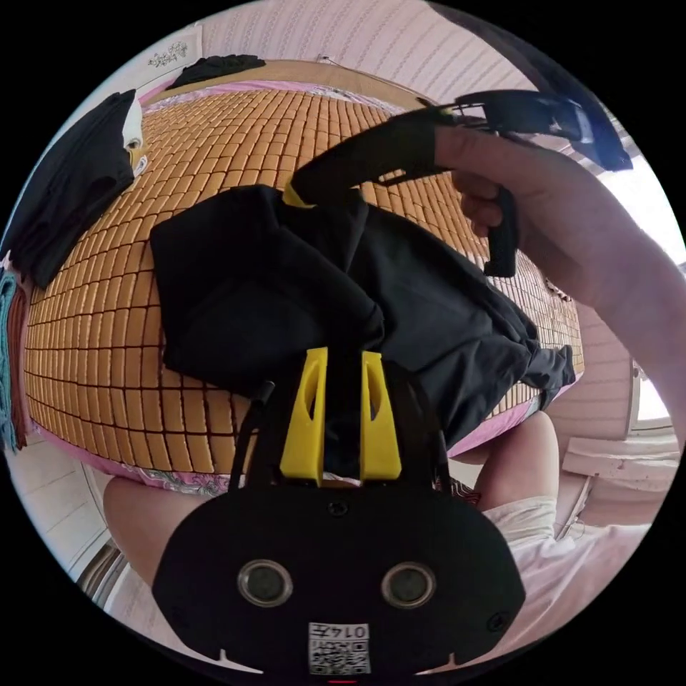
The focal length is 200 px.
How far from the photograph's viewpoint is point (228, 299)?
0.138m

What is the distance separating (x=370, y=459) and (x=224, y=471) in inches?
5.43

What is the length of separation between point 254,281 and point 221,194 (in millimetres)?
120

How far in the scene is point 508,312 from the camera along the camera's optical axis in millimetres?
236

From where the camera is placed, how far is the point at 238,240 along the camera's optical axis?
0.477 feet

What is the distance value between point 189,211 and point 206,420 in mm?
197

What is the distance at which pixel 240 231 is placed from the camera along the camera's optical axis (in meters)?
0.146

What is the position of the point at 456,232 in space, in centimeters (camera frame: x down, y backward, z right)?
(-18.8, -26.2, 18.0)

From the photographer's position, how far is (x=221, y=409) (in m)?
0.135

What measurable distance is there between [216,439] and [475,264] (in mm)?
392

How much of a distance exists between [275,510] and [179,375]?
142 millimetres

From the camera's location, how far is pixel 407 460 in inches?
2.49

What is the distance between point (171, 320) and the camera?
12.7 cm

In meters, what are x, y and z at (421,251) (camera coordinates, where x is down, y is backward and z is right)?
(-0.112, -0.205, 0.088)

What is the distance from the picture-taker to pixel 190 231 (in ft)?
0.440

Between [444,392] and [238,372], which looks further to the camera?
[444,392]

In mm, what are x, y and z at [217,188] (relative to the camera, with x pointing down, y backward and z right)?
(-180, -153, -142)

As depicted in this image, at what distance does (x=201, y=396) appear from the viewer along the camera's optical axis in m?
0.131

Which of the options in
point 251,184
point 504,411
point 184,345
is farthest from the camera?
point 504,411

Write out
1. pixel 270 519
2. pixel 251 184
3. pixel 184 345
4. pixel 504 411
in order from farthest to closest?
1. pixel 504 411
2. pixel 251 184
3. pixel 184 345
4. pixel 270 519

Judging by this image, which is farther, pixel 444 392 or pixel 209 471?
pixel 444 392

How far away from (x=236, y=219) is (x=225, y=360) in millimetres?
128
